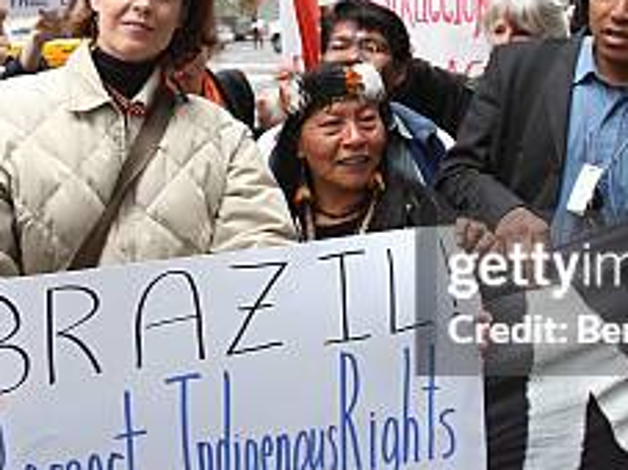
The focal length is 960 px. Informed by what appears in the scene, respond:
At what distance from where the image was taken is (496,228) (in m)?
1.98

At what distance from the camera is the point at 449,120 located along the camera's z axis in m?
3.72

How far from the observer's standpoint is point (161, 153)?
1951 mm

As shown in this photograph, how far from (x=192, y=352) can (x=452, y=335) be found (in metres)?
0.49

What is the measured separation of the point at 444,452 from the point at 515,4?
2474 millimetres

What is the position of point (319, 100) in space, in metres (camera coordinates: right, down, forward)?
(0.01, -0.35, 2.45)

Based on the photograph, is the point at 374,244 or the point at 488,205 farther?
the point at 488,205

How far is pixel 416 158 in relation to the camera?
105 inches

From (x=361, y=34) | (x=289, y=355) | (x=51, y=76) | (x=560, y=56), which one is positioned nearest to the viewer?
(x=289, y=355)

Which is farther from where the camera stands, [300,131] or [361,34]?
[361,34]

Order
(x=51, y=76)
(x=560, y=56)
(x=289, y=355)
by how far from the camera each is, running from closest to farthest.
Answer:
(x=289, y=355) → (x=51, y=76) → (x=560, y=56)

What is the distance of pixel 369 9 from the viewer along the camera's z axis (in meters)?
3.36

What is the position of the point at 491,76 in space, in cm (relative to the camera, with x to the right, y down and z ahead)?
(45, -41, 243)

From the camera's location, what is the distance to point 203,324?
1.58 meters

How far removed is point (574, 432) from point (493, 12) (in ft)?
7.72

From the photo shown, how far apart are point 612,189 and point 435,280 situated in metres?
0.70

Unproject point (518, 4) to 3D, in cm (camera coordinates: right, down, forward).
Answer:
(82, -93, 384)

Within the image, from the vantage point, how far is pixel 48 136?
74.7 inches

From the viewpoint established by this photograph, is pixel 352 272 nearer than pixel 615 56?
Yes

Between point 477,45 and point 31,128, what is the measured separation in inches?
116

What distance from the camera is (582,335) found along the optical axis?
6.27 feet

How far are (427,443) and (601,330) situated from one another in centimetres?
41

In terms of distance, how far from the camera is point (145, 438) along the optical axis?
1.59 m
